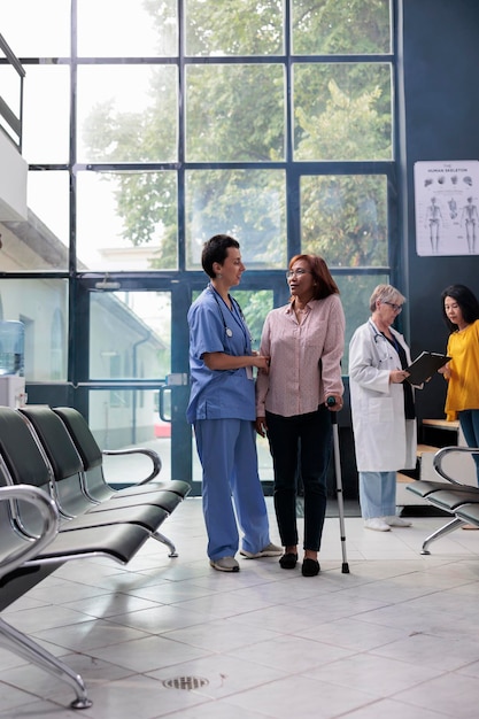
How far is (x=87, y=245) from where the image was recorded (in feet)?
23.0

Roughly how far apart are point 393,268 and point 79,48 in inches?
122

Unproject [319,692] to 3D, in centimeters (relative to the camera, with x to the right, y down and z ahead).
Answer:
(21, 85, 224)

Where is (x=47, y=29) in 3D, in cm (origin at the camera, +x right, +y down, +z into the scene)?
(-156, -268, 714)

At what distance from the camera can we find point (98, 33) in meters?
7.14

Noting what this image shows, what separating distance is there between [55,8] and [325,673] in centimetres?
630

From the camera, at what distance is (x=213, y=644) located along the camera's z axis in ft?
8.82

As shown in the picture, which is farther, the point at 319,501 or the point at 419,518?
the point at 419,518

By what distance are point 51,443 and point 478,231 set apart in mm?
4435

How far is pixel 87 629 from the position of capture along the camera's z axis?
2887mm

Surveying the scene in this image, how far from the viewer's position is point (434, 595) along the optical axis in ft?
11.1

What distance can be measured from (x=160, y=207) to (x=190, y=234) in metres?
0.32

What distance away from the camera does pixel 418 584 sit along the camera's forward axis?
3588 millimetres

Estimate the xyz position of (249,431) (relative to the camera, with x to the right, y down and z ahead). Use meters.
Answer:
(0.05, 0.32, 3.95)

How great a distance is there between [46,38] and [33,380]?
9.12 ft

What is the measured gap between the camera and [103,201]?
705 centimetres

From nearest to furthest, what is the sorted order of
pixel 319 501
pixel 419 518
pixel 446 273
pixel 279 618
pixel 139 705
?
pixel 139 705 < pixel 279 618 < pixel 319 501 < pixel 419 518 < pixel 446 273

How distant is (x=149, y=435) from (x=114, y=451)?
267cm

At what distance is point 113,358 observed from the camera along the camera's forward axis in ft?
22.9

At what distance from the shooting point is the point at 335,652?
259 centimetres

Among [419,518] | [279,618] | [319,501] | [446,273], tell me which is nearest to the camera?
[279,618]

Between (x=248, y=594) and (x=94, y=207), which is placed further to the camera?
(x=94, y=207)

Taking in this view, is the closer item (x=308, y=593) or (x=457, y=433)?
(x=308, y=593)
